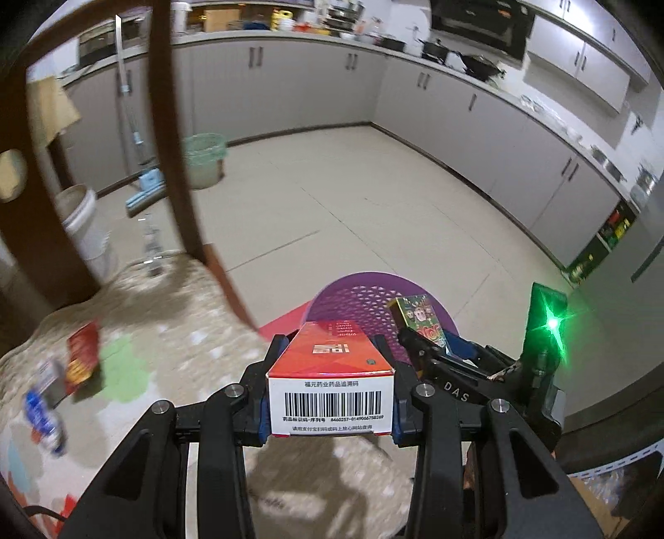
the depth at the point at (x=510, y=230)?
around 136.0 cm

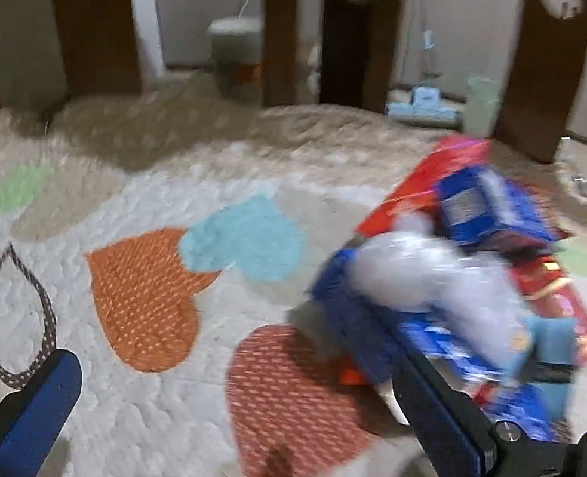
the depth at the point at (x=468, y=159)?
around 25.7 cm

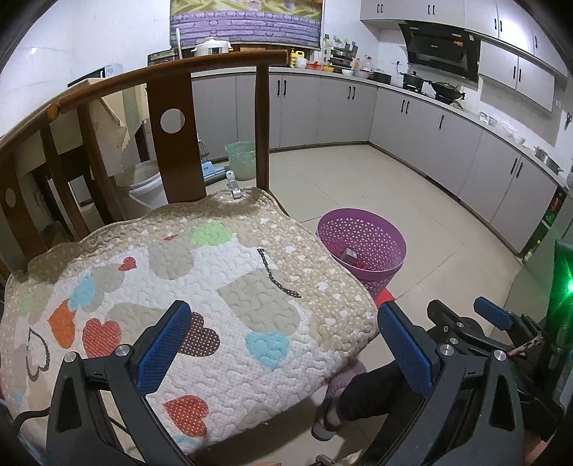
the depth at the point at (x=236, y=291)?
around 33.0 cm

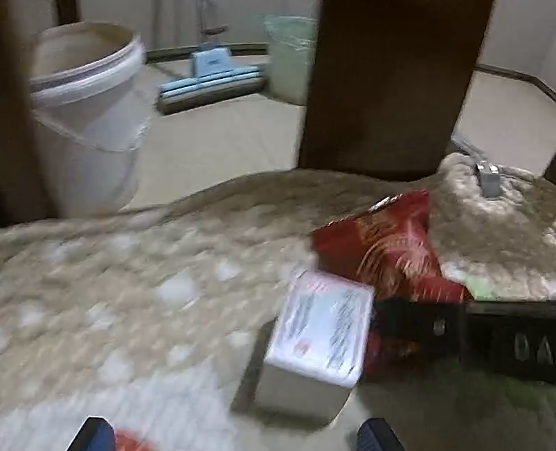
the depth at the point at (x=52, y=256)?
around 17.2 cm

